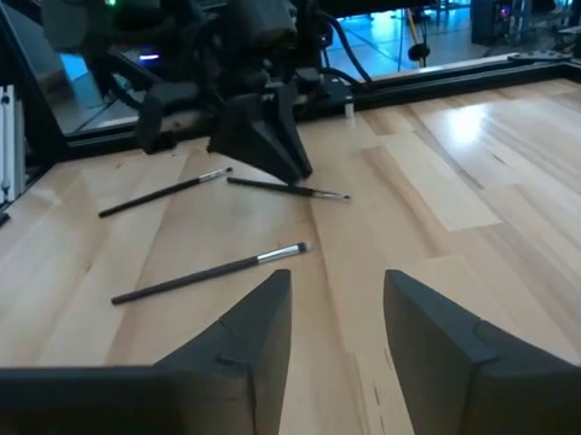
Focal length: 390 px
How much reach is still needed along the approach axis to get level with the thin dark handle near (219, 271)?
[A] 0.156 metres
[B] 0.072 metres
[A]
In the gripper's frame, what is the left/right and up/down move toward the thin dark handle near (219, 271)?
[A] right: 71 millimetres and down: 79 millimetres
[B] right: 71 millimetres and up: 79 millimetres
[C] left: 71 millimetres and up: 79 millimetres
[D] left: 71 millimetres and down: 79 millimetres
[D]
